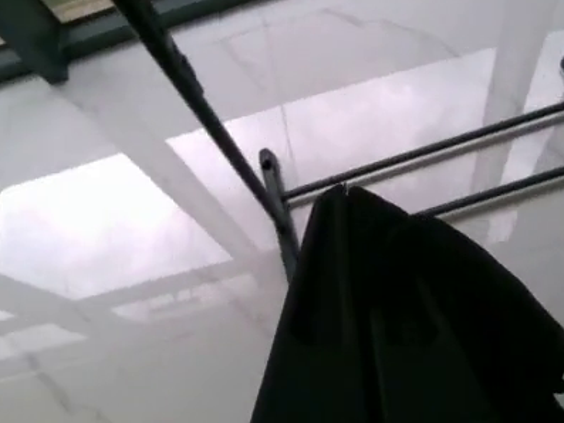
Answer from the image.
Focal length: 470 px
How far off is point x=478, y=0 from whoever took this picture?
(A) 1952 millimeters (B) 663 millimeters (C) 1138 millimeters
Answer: C
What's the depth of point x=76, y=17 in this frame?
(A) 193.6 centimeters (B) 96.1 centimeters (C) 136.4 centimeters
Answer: C
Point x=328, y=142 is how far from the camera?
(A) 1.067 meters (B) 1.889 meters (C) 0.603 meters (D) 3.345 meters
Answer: A
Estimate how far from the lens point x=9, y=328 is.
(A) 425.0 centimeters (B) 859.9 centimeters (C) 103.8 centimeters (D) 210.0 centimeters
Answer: C
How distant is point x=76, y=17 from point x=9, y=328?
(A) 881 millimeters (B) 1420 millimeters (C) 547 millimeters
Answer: A
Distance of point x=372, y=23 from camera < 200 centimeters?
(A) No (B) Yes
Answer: B
